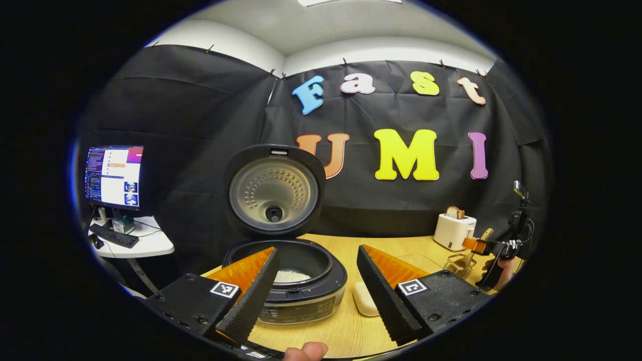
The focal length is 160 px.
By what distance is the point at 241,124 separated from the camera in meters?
0.889

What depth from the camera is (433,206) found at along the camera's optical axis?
635 mm

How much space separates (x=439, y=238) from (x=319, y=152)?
0.822 meters

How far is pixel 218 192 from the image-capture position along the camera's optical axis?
2.667ft

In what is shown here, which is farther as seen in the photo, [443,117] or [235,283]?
[443,117]

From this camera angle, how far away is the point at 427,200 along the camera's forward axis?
2.122 ft

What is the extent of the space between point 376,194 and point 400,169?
0.186 m

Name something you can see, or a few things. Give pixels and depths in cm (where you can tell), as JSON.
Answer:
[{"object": "monitor", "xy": [114, 175]}, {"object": "rice cooker", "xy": [296, 301], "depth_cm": 15.9}, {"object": "holder", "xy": [457, 263]}]

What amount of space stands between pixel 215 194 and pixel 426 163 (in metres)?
1.154

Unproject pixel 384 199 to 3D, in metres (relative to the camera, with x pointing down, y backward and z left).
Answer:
(0.094, -0.733, -0.321)

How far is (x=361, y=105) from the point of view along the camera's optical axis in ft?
2.604

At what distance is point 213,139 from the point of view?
76.3 cm

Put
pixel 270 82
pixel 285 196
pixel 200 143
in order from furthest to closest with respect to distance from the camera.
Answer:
pixel 270 82
pixel 200 143
pixel 285 196

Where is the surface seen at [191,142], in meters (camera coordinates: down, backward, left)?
(-0.251, -0.659, 0.707)

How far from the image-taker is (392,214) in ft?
2.357

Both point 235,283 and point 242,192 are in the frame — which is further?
point 242,192

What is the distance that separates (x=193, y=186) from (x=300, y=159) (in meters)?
0.774

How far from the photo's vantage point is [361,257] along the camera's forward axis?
0.128 meters
